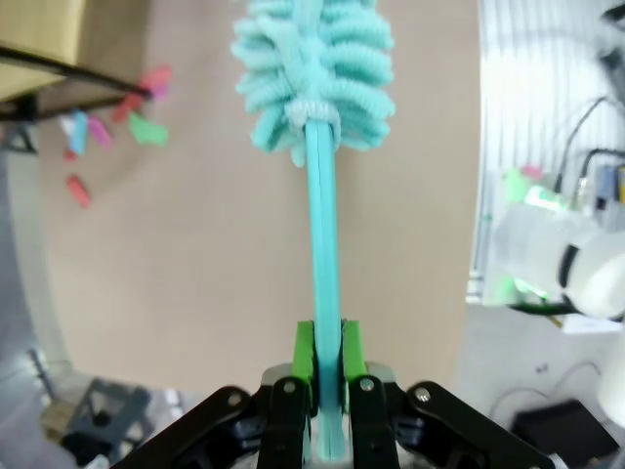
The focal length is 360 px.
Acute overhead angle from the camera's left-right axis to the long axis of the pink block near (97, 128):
50°
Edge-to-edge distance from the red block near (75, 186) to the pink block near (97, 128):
2.2 in
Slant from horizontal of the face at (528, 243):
86°
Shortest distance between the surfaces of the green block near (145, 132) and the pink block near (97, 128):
1.2 in
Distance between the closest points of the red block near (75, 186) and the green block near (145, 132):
4.0 in
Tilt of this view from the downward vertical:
13°
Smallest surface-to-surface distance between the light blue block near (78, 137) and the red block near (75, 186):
1.1 in
